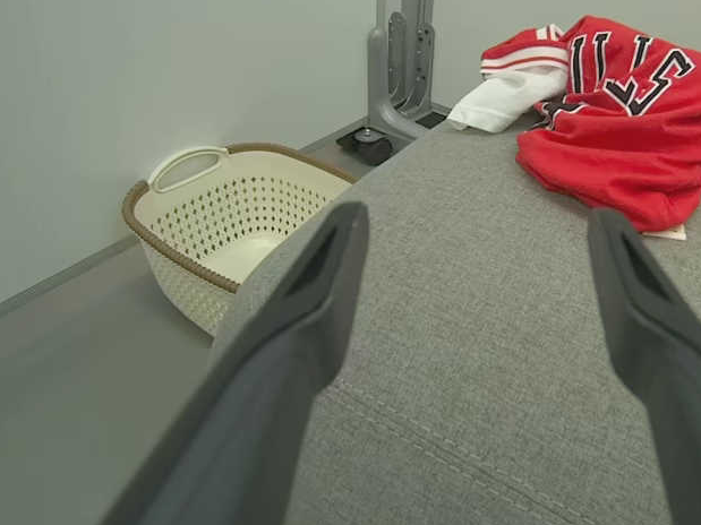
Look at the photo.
The camera is separated from the spot at pixel (264, 231) by 34.1 in.
Between the spot at pixel (234, 15) and the spot at pixel (127, 463), the one that comes first in depth is the spot at pixel (127, 463).
Measured in 3D, the distance from the spot at pixel (127, 463) to the spot at pixel (598, 172) is 19.8 in.
In the real scene, the spot at pixel (460, 16) and the spot at pixel (234, 63) are separated by 17.1 in, point to point.
From the lens, the spot at pixel (460, 16) is about 36.9 in away.
The spot at pixel (493, 104) is at a depth of 16.0 in.
From the lens, the spot at pixel (598, 172) is about 12.1 in away.
